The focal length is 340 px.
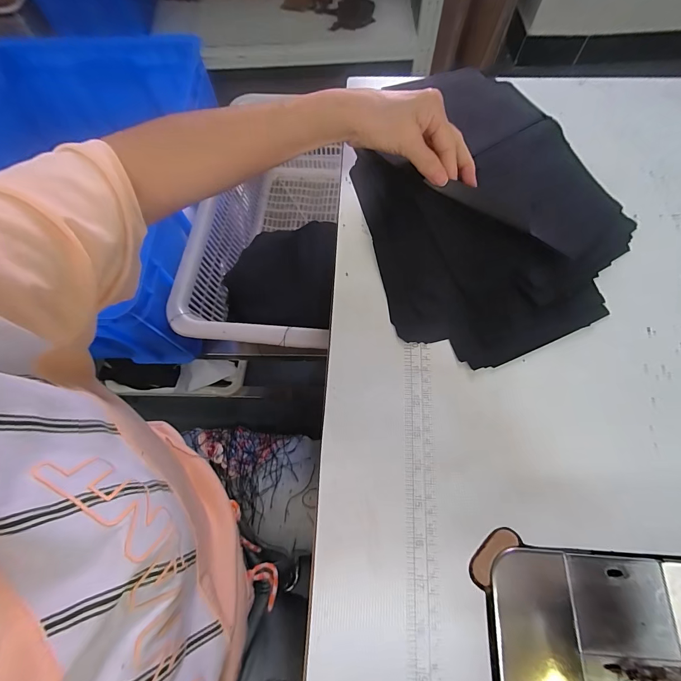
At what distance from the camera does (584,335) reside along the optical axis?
0.295 meters

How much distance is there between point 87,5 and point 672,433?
80.31 inches

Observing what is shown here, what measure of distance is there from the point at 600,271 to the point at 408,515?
0.925 feet

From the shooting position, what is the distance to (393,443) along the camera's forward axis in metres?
0.272

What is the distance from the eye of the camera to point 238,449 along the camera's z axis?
1.366ft

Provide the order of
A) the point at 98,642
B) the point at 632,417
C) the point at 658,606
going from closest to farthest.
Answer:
1. the point at 98,642
2. the point at 658,606
3. the point at 632,417

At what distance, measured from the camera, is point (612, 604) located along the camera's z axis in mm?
228

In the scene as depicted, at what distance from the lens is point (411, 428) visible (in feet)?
0.901

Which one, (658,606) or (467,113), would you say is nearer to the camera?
(658,606)

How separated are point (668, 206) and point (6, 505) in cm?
56.2

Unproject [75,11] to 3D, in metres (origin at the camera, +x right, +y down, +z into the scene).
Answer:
(-1.011, -1.253, 1.285)

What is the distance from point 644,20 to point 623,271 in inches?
76.43

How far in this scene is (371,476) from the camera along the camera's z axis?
26.3cm

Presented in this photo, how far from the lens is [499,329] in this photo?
29.7 centimetres

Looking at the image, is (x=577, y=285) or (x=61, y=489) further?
(x=577, y=285)

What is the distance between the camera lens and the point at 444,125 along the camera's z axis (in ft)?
0.953

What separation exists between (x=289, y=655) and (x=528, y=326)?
0.432 metres

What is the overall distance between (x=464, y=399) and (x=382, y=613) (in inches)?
6.45

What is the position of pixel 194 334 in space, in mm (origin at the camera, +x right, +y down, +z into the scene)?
(-188, -7, 436)

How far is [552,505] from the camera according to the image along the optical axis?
25.1 centimetres

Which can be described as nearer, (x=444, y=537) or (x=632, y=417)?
(x=444, y=537)

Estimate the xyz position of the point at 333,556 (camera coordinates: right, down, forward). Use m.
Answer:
(-0.005, 0.155, 0.244)

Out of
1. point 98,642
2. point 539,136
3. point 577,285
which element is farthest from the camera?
point 539,136
